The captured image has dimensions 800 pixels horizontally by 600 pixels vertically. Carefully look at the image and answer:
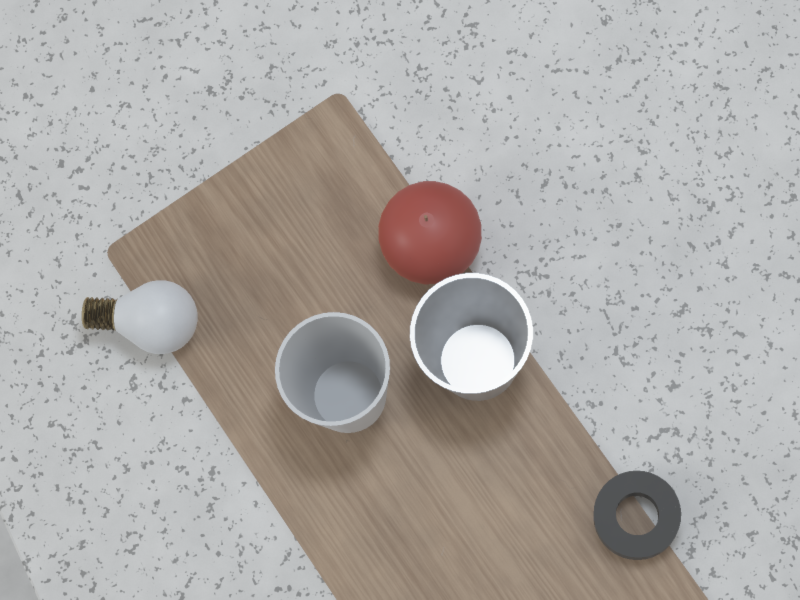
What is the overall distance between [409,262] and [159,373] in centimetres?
22.2

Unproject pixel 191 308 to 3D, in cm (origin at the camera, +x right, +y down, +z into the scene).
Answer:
(-16.0, 0.7, 153.8)

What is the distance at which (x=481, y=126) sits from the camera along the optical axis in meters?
1.595

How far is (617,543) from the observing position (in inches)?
58.62

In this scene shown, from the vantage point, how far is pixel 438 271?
59.55 inches

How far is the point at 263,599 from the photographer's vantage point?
1.523m

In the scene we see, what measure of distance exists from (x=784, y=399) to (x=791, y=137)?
0.209 meters

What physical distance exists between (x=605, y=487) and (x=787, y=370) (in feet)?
0.555

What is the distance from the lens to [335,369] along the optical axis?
1553 mm

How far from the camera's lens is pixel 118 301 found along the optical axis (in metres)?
1.543

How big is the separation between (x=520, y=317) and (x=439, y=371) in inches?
3.54

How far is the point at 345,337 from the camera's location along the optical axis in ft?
4.918

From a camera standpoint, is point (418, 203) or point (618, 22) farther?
point (618, 22)

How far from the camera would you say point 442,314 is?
1.504 m

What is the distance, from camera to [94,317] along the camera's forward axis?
1.544m

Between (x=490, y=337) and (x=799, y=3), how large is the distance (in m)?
0.367

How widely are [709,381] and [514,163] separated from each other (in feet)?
0.757

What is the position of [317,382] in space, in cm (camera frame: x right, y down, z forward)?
(-6.4, 6.4, 155.2)

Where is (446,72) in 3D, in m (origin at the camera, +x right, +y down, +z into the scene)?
(0.037, -0.183, 1.607)
